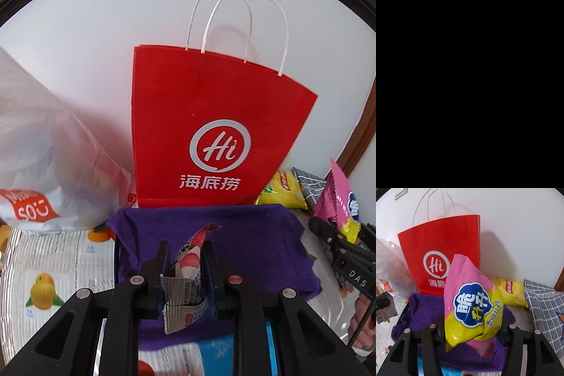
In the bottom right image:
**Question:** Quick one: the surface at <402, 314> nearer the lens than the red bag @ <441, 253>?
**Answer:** No.

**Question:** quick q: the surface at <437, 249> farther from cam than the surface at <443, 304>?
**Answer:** No.

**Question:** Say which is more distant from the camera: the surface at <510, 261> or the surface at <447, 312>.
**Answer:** The surface at <510, 261>.

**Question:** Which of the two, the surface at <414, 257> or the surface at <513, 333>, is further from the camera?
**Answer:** The surface at <414, 257>.

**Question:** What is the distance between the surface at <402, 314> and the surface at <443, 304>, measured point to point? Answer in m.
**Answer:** ~0.163 meters.

